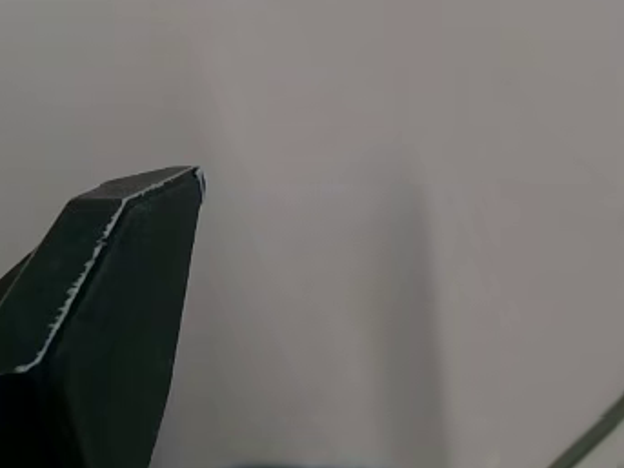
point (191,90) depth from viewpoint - 0.150 metres.
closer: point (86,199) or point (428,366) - Point (86,199).
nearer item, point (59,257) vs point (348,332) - Point (59,257).
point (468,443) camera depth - 0.176 metres.
